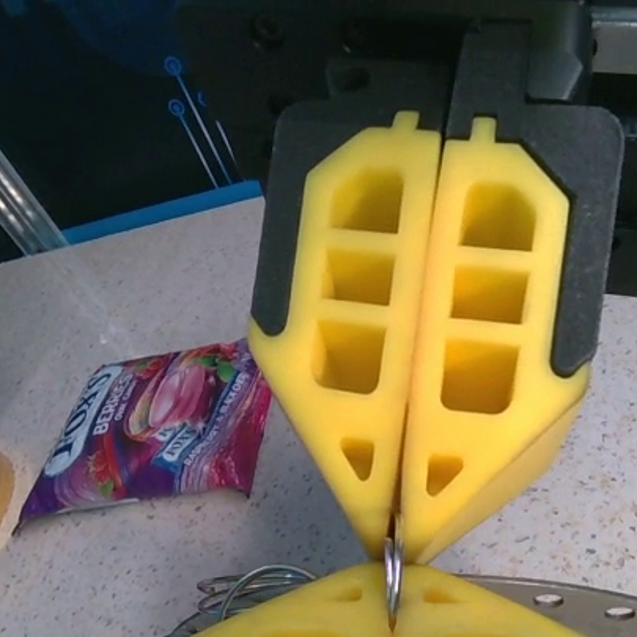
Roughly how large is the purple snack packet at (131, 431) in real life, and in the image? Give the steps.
Actual span ≈ 13.8 cm
Opposite edges: (56, 441), (267, 413)
Span in the image = √((267 - 56)² + (441 - 413)²) = 213 px
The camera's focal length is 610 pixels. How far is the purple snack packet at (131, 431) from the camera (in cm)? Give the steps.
Distance from the camera = focal length × actual span / span in the image = 610 × 13.8 / 213 = 39.5 cm
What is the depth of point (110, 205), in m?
0.750
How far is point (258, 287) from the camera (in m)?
0.093
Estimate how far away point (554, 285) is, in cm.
8.6
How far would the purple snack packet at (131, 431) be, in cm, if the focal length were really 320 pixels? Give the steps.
Distance from the camera = focal length × actual span / span in the image = 320 × 13.8 / 213 = 20.7 cm
